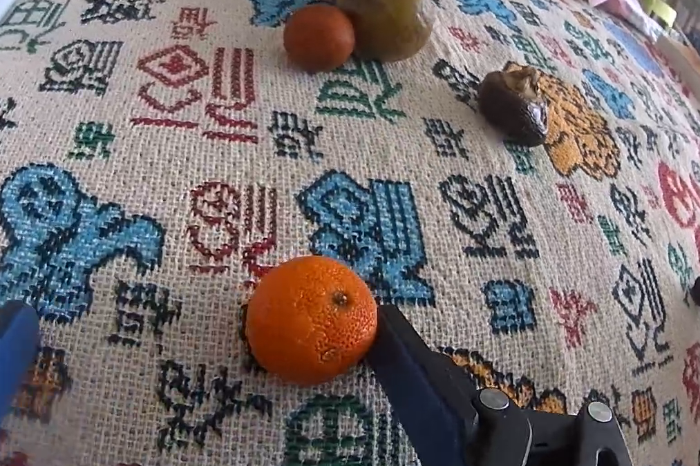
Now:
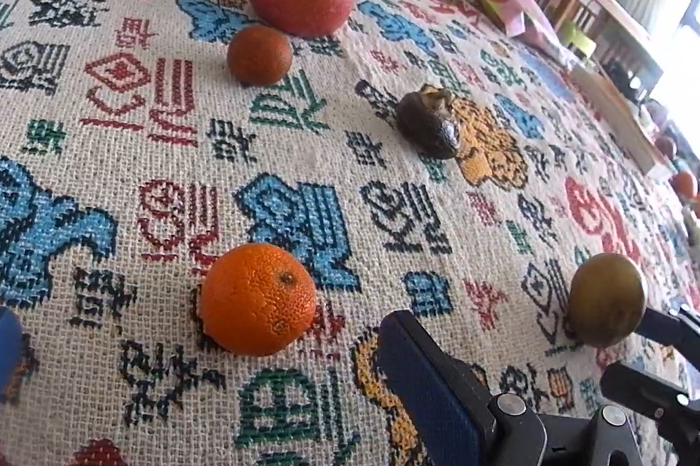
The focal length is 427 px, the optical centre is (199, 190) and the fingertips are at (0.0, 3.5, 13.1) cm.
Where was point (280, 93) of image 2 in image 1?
[351, 79]
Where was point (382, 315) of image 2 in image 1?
[455, 333]
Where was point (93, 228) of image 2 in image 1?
[139, 238]
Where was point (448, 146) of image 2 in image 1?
[535, 131]
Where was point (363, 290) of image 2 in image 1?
[437, 303]
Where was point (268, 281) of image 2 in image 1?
[318, 303]
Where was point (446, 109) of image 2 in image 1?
[531, 89]
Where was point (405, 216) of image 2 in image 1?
[488, 215]
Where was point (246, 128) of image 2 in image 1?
[312, 120]
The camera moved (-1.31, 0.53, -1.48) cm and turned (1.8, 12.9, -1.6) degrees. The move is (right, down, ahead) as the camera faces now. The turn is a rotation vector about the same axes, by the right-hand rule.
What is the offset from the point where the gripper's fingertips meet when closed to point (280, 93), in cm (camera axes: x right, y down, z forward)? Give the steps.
In image 1: (351, 79)
Lens distortion: too large to triangulate
Depth ≈ 21.4 cm
Right of the camera ≈ 4.2 cm
Down from the camera ≈ -5.0 cm
From the fingertips = (right, down, depth) − fingertips = (4.2, -5.0, 21.4) − (0.0, 3.5, 13.1) = (4.2, -8.5, 8.3) cm
Between the fingers? no
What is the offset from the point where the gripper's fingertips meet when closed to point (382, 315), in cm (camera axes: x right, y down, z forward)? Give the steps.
In image 1: (455, 333)
Lens distortion: too large to triangulate
Depth ≈ 14.0 cm
Right of the camera ≈ 6.6 cm
Down from the camera ≈ 4.5 cm
From the fingertips = (right, down, depth) − fingertips = (6.6, 4.5, 14.0) − (0.0, 3.5, 13.1) = (6.6, 1.0, 0.9) cm
Between the fingers? no
